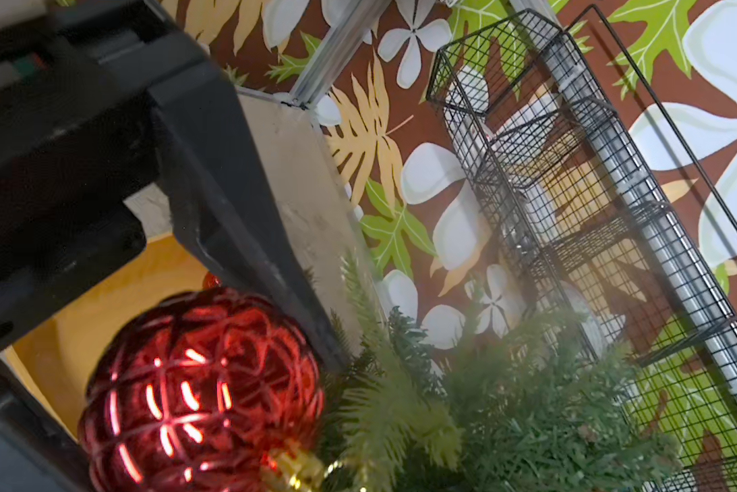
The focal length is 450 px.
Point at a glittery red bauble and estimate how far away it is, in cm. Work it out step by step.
Pixel: (205, 395)
Edge pixels: (109, 345), (268, 458)
Size in pixels = sqrt((268 - 109)^2 + (458 - 345)^2) = 195 px
Physical size: about 4.1 cm
Depth = focal length * physical size / size in pixels = 450 * 4.1 / 195 = 9.5 cm
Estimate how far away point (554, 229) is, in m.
0.56
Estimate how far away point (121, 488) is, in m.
0.09
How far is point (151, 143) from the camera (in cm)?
11.7
